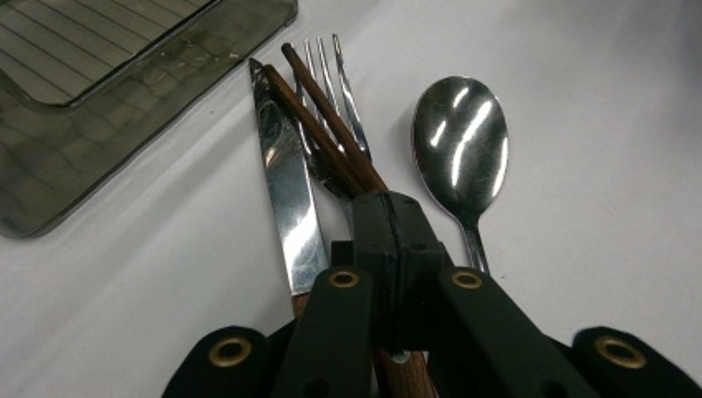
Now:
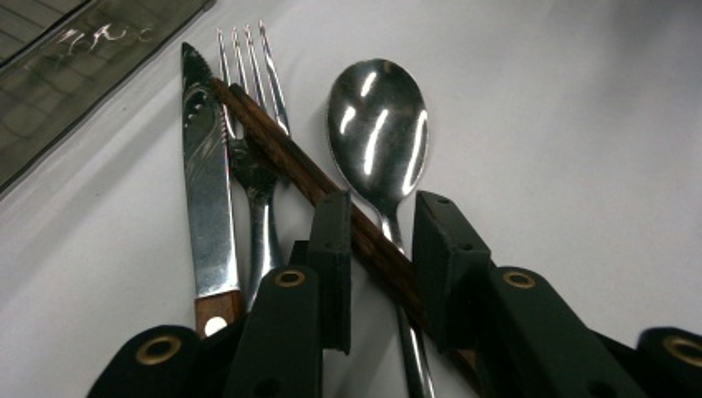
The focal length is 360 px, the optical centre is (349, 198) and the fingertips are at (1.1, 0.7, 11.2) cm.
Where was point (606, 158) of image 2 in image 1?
[685, 183]
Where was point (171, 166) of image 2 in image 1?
[255, 168]
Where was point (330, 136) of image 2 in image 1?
[415, 149]
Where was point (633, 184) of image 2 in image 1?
out of view
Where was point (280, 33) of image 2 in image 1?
[357, 50]
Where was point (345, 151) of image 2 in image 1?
[432, 164]
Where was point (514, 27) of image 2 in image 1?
[582, 53]
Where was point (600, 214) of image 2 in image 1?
[683, 238]
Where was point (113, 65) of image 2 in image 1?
[203, 71]
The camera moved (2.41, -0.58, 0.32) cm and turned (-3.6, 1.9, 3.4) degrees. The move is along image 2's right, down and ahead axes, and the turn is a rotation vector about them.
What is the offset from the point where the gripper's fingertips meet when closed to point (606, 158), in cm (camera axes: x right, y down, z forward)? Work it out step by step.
Match in image 1: (685, 183)
Lens distortion: small
Without the rotation = (685, 183) rotated by (3.6, -1.9, -3.4) degrees = (663, 142)
Parallax in x = 663 - 606 = 57 px
Pixels from centre = 663 - 349 = 314 px
Depth = (focal length * move right - pixels from centre * move ahead) / parallax = (360 * 2.41 - 314 * 0.32) / 57 = (867.6 - 100.48) / 57 = 767.12 / 57 = 13.5 cm
Right of the camera: about 9.8 cm
Down from the camera: about -1.5 cm
Offset = (right, down, depth) - fingertips = (9.8, -1.5, 13.5) - (1.1, 0.7, 11.2) = (8.7, -2.2, 2.3) cm
Between the fingers? no
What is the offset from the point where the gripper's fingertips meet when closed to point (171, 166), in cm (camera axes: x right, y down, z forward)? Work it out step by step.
Match in image 1: (255, 168)
Lens distortion: small
Without the rotation = (255, 168) rotated by (3.6, -1.9, -3.4) degrees = (239, 151)
Parallax in x = 239 - 171 = 68 px
Pixels from centre = 239 - 349 = -110 px
Depth = (focal length * move right - pixels from centre * move ahead) / parallax = (360 * 2.41 - (-110) * 0.32) / 68 = (867.6 - (-35.2)) / 68 = 902.8 / 68 = 13.3 cm
Right of the camera = (x - centre x) * depth / focal length = (171 - 349) * 13.3 / 360 = -6.6 cm
Down from the camera = (y - centre y) * depth / focal length = (166 - 198) * 13.3 / 360 = -1.2 cm
Offset = (right, down, depth) - fingertips = (-6.6, -1.2, 13.3) - (1.1, 0.7, 11.2) = (-7.7, -1.9, 2.1) cm
Between the fingers? no
